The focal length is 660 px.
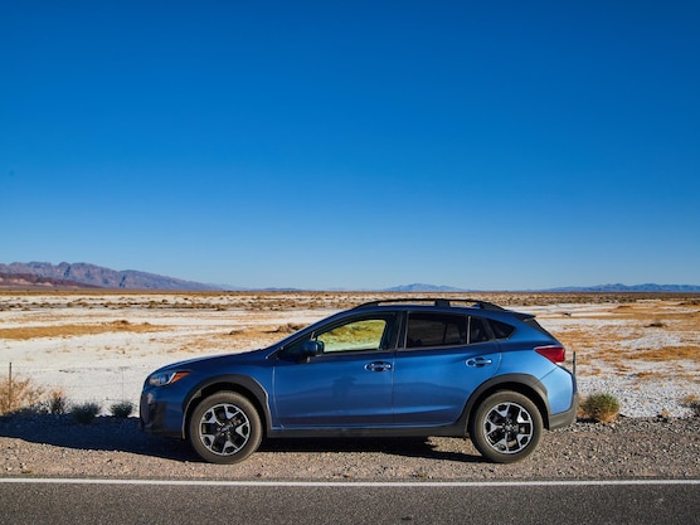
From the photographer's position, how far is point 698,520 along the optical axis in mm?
5035

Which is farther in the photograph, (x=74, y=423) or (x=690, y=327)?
(x=690, y=327)

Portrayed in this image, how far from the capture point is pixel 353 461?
23.0ft

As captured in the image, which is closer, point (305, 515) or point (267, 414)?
point (305, 515)

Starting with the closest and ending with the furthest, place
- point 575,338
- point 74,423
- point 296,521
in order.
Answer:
point 296,521 < point 74,423 < point 575,338

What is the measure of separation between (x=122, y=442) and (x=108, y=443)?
157mm

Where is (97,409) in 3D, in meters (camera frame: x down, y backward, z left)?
(2.23, -10.08, 3.81)

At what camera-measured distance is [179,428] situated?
22.8 ft

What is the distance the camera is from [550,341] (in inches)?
281

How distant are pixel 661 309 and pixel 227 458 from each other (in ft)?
226

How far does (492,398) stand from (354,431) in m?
1.48

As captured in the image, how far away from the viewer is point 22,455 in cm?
731

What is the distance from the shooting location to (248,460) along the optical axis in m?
7.07

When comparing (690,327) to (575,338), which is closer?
(575,338)

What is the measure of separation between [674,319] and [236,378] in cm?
4554

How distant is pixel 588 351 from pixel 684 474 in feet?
62.1

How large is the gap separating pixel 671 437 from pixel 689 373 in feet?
38.8

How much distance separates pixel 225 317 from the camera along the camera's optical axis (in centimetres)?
4978

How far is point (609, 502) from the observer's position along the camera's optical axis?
216 inches

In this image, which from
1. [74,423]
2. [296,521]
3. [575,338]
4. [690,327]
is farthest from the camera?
[690,327]

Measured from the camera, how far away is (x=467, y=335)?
719cm

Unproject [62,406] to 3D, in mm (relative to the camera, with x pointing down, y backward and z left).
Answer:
(2370, -11014, 4742)

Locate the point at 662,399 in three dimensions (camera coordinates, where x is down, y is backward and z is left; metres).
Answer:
(2.88, -13.74, -6.55)
